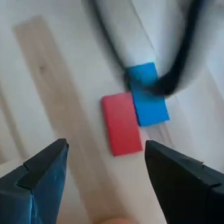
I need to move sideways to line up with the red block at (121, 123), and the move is 2.3 centimeters right.
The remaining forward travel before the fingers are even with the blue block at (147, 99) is 10.3 centimeters.
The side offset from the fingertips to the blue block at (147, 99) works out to 5.0 centimeters right.
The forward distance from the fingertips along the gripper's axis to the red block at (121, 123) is 9.2 centimeters.
